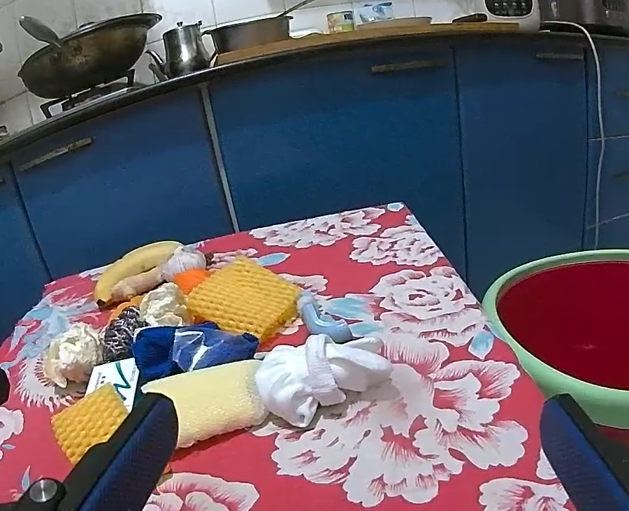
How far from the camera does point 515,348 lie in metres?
0.293

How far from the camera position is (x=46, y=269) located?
708 mm

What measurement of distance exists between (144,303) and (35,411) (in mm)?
154

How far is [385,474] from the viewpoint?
0.705 feet

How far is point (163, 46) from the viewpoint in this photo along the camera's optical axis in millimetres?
1047

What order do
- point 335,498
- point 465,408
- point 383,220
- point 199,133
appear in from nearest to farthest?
point 335,498, point 465,408, point 383,220, point 199,133

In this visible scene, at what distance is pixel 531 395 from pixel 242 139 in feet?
2.028

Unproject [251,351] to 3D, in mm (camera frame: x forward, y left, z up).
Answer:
(321, 49, -73)

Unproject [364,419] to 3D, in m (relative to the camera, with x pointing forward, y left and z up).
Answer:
(0.257, -0.030, -0.104)

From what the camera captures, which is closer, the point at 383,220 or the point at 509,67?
the point at 383,220

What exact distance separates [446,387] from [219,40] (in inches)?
35.89

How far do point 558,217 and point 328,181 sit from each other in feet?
1.948

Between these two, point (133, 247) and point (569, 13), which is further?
point (569, 13)

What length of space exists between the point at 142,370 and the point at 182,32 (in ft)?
3.078

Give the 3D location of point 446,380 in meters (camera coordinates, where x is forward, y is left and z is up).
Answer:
(0.273, -0.088, -0.085)

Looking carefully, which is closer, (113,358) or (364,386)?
(364,386)

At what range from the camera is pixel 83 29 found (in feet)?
2.189

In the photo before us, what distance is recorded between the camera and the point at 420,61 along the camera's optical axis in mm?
727

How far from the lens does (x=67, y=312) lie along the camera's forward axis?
0.497m

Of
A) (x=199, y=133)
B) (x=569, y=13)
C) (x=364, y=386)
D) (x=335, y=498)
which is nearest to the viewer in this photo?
(x=335, y=498)

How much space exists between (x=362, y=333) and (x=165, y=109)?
21.11 inches

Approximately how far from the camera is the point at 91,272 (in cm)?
61.6

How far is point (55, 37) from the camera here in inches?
23.85
